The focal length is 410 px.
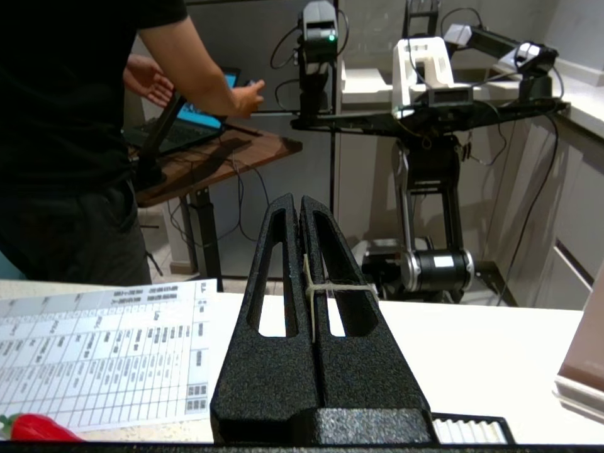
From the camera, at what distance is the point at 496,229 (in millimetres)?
1774

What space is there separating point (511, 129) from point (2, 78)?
61.52 inches

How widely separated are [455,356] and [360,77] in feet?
5.149

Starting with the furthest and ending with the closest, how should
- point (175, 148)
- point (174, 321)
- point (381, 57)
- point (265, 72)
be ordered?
point (381, 57) > point (265, 72) > point (175, 148) > point (174, 321)

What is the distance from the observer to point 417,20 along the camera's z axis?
130.8 cm

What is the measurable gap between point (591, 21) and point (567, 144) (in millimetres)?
515

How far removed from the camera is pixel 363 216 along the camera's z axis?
185.7 cm

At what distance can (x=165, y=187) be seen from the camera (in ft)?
3.061

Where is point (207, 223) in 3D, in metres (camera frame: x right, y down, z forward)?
(-0.317, -0.011, 1.346)

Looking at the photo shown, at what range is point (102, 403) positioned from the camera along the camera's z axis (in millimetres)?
373

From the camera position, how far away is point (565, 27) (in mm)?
1641

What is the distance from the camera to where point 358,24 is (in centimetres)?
188.4

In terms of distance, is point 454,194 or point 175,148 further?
point 454,194

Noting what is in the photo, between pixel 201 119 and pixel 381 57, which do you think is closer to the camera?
pixel 201 119

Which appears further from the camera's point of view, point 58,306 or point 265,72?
point 265,72

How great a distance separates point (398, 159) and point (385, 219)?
578mm

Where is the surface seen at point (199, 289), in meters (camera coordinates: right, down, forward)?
(-0.136, 0.083, 0.530)

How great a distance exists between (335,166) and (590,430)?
1459 millimetres

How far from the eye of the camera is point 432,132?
1.207m

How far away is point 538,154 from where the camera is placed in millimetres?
1481

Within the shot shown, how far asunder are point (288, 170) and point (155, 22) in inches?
42.84

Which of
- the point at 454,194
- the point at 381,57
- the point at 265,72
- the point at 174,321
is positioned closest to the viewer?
the point at 174,321

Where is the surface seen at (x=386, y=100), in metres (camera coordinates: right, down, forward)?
(0.312, -0.468, 1.573)
